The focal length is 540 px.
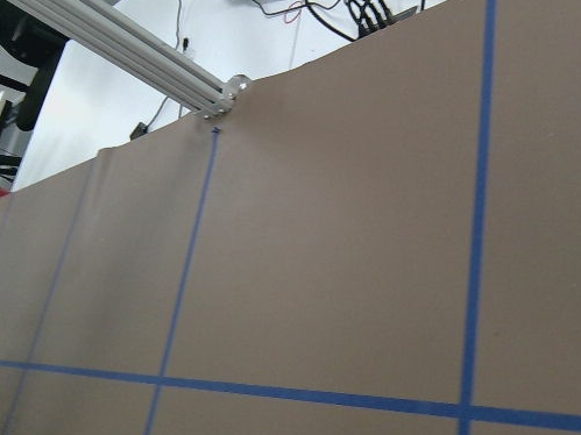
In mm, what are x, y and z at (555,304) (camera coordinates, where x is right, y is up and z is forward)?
(187, -61, 373)

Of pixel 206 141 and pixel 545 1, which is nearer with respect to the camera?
pixel 545 1

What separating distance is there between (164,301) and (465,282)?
1.324 feet

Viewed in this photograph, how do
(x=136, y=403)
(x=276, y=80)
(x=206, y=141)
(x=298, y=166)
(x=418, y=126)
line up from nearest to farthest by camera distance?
(x=418, y=126)
(x=298, y=166)
(x=136, y=403)
(x=276, y=80)
(x=206, y=141)

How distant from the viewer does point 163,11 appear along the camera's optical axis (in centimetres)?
129.6

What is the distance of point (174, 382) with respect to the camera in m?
0.62

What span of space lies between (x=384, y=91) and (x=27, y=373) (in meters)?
0.72

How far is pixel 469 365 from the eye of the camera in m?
0.40

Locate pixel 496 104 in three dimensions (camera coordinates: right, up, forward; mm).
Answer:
(180, 99, 464)

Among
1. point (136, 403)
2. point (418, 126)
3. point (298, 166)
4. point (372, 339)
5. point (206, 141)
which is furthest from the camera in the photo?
point (206, 141)

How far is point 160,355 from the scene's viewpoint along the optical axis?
0.65 m

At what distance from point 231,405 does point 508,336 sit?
0.29 m

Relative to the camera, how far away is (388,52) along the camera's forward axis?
0.58 m

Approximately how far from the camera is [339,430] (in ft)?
1.48

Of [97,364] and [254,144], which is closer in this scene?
[254,144]

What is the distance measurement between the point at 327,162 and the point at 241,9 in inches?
22.92

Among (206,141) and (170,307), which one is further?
(206,141)

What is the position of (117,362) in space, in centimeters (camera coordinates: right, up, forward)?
(-22.7, -19.0, 71.0)

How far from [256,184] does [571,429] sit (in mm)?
420

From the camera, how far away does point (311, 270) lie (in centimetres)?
54.0

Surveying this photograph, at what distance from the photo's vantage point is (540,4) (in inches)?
18.48

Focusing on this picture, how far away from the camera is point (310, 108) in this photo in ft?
2.08

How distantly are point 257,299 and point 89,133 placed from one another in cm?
85.9
